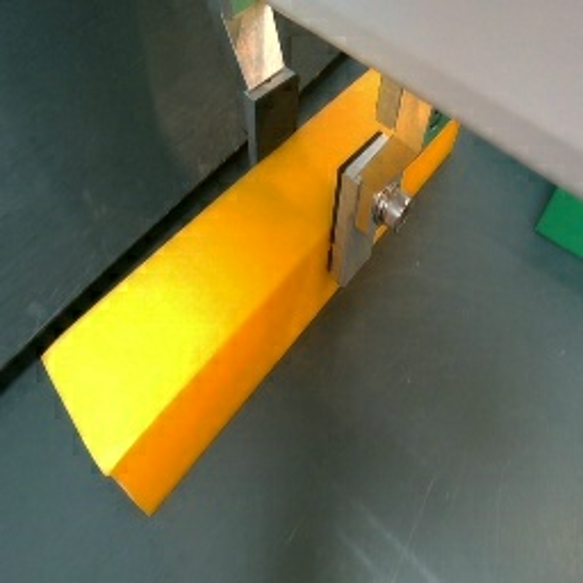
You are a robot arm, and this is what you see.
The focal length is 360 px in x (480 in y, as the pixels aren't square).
Q: camera to the point at (x=315, y=310) distance pls
A: 147 millimetres
Q: Camera-to-point at (x=46, y=185) range?
A: 144 millimetres
Q: How far does the point at (x=370, y=331) sit from the point at (x=315, y=310)?
A: 23 millimetres
Q: Estimate, in the real 3D scene, the distance from the point at (x=30, y=242) to the point at (x=208, y=30).
A: 117 millimetres
